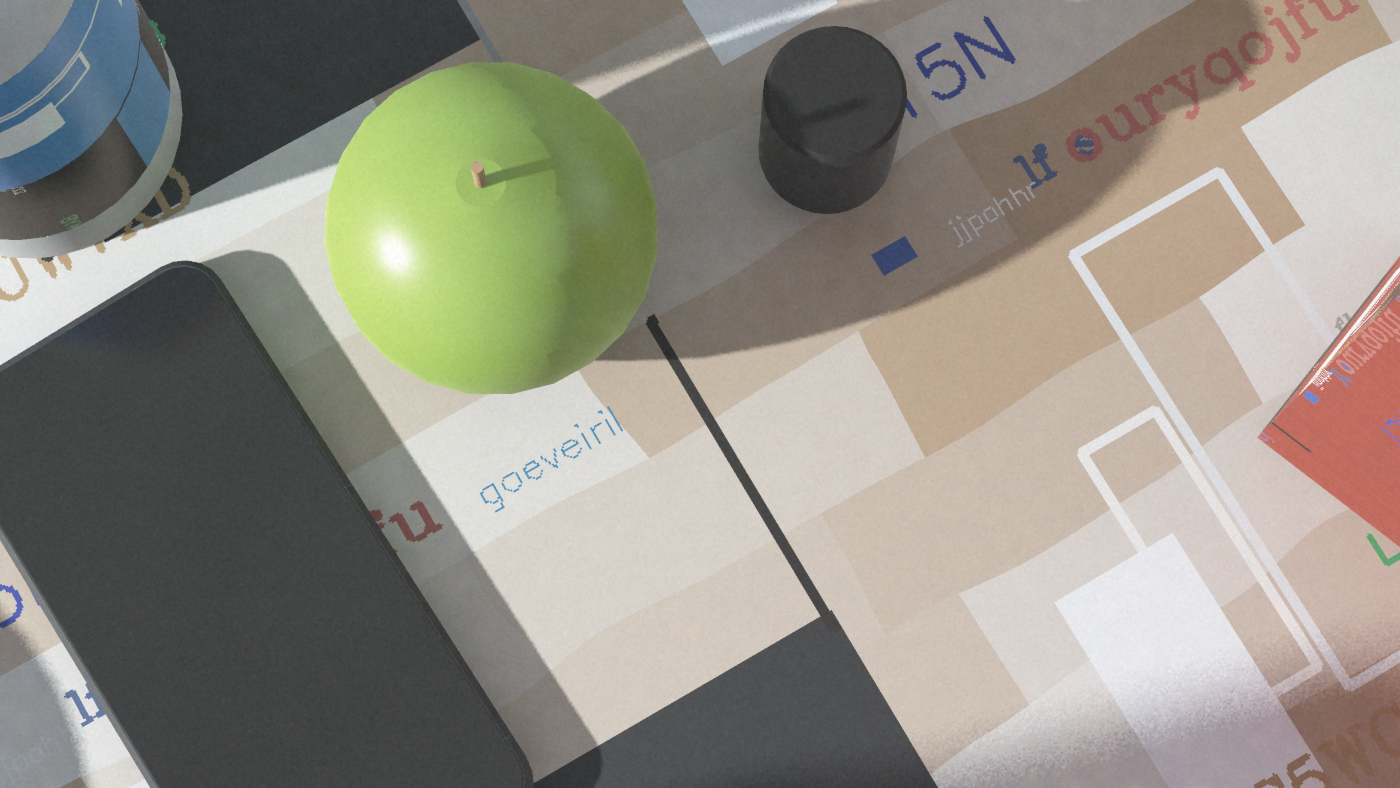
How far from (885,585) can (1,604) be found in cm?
19.5

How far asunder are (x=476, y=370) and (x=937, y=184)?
12.3 cm

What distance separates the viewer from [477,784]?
0.56 metres

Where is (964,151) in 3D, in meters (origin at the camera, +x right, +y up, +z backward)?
(0.061, 0.056, -0.606)

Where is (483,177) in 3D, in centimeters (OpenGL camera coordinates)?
(-4.3, 4.3, -52.9)

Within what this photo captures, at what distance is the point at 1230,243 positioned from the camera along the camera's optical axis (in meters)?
0.60

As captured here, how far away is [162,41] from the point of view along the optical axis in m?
0.61

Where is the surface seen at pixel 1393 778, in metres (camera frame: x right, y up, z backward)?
(0.151, -0.084, -0.574)

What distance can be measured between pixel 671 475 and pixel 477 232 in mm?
84

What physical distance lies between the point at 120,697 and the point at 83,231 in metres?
0.10

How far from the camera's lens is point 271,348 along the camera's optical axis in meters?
0.59

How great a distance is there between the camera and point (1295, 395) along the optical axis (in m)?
0.57

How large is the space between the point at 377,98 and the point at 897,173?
0.12 metres

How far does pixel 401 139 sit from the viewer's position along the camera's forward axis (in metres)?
0.54

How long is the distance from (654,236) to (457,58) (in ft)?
0.27

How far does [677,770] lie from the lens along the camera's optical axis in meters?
0.57

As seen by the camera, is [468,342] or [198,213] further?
[198,213]

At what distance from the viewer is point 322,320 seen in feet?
1.96

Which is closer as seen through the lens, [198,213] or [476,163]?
[476,163]

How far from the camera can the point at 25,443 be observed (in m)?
0.58
